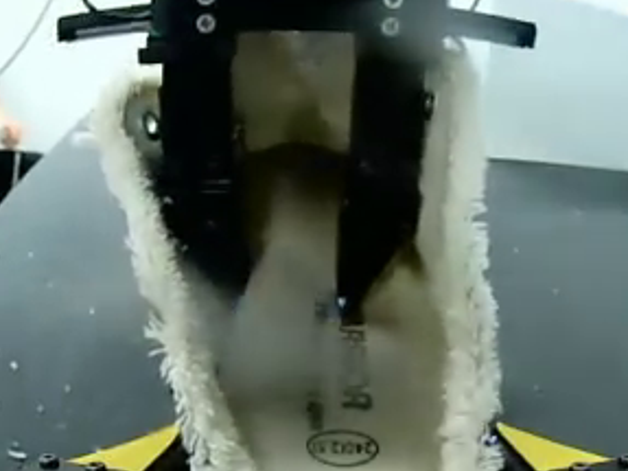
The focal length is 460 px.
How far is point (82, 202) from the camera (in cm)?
26.3
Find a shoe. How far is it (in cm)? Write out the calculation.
Location: (344, 465)
Endpoints: (162, 369), (489, 288)
Apparent size = √((489 - 162)² + (369 - 288)²) = 337 px
Physical size ≈ 7.6 cm
Depth = focal length × physical size / apparent size = 460 × 7.6 / 337 = 10.4 cm
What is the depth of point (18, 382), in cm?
14.0
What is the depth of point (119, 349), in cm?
16.1
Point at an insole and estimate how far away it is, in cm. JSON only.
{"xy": [333, 404], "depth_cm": 12.2}
